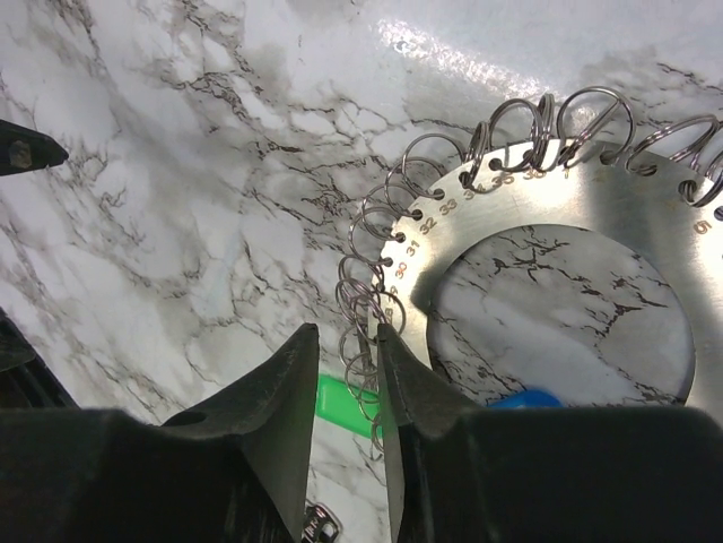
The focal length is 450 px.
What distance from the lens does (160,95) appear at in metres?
0.241

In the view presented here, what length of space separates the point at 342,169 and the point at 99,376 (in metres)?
0.282

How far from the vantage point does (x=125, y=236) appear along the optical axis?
287 mm

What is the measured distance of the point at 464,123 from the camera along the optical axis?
0.517 feet

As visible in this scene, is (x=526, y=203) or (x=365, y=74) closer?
(x=526, y=203)

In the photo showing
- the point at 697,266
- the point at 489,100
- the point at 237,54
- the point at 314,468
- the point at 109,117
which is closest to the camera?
the point at 697,266

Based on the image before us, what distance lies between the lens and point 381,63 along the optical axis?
0.170 metres

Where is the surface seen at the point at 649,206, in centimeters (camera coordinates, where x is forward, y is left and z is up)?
(13.2, -8.6, 2.0)

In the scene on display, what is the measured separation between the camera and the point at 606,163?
135 millimetres

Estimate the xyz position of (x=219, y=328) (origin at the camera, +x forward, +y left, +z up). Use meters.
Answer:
(0.254, 0.083, -0.031)

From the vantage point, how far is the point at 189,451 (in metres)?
0.043

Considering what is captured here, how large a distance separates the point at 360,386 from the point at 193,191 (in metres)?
0.139

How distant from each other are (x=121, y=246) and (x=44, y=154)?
11.7 centimetres

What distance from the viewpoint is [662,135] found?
0.127 metres

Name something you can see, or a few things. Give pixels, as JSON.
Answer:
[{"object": "keyring", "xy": [543, 191]}, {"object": "blue key", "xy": [526, 399]}]

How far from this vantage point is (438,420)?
7.0 centimetres

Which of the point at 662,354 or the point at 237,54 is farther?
the point at 237,54

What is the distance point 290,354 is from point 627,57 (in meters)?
0.128
